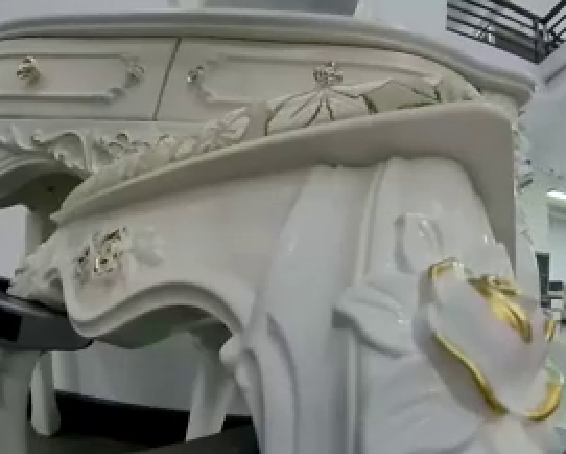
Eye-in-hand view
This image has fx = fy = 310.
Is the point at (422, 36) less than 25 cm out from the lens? No.
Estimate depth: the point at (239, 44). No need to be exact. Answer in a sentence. The distance between the lens and the point at (239, 44) is 38 cm.
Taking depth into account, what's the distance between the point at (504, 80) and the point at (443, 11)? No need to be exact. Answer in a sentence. The Euclidean distance from the point at (504, 80) to the point at (443, 11) measures 72 cm.
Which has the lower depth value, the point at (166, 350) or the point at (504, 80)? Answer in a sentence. Between the point at (166, 350) and the point at (504, 80), the one more in the foreground is the point at (504, 80).
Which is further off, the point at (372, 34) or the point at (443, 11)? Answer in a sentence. Out of the point at (372, 34) and the point at (443, 11), the one further from the camera is the point at (443, 11).
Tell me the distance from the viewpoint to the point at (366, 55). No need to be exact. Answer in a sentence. The point at (366, 55) lies at roughly 35 cm from the camera.
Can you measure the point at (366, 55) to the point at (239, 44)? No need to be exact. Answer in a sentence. The distance from the point at (366, 55) to the point at (239, 44) is 16 cm.
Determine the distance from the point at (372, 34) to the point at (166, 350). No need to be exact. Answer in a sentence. The direct distance between the point at (372, 34) and the point at (166, 350) works out to 76 cm.
